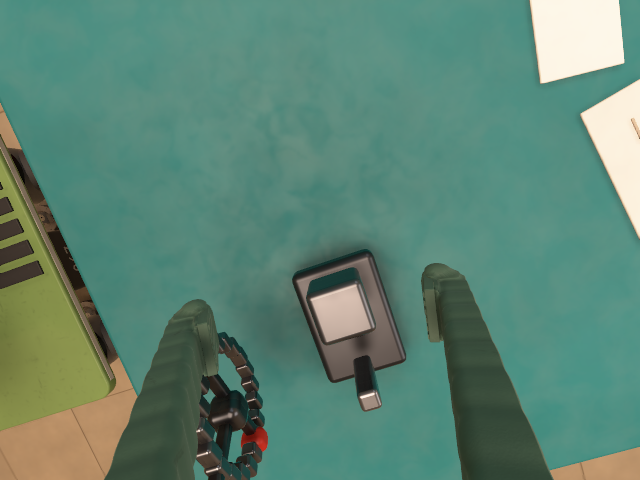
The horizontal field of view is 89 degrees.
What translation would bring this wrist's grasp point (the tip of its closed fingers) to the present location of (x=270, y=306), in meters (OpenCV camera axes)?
(-0.055, 0.028, 0.144)

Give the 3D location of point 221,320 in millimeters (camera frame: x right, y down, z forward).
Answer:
(-113, 92, 378)

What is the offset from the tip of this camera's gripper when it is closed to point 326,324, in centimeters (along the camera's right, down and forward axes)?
(0.6, 2.3, 4.8)

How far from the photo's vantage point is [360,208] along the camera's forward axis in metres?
0.352

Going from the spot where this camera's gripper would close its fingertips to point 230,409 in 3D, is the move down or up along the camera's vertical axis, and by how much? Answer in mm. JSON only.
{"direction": "down", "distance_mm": 82}

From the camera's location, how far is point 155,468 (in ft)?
0.283

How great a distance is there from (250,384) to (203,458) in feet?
0.323

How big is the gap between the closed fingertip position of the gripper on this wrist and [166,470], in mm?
148

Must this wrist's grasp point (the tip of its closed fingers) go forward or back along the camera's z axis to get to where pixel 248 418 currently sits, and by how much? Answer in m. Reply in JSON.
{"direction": "forward", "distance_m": 0.055}

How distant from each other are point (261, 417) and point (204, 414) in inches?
3.81

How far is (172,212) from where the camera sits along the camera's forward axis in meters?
0.360

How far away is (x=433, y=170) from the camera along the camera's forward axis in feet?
1.127

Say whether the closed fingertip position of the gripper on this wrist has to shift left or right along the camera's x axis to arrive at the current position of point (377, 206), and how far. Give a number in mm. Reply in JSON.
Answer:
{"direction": "right", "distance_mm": 62}

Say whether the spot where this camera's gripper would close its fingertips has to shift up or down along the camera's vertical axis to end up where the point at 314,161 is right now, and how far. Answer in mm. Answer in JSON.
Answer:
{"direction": "up", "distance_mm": 131}

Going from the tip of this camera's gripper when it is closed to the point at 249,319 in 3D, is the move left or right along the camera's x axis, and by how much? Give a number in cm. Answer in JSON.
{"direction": "left", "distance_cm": 8.0}

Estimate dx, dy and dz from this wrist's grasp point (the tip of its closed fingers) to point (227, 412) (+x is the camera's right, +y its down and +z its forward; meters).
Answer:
(-0.070, 0.084, 0.022)

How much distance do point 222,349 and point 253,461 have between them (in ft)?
0.300

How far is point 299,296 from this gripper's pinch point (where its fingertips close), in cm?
11.6

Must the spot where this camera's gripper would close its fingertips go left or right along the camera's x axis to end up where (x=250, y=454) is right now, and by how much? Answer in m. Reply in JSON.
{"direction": "left", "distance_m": 0.057}

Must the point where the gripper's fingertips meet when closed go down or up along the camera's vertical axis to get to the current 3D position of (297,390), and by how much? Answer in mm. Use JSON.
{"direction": "down", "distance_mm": 130}
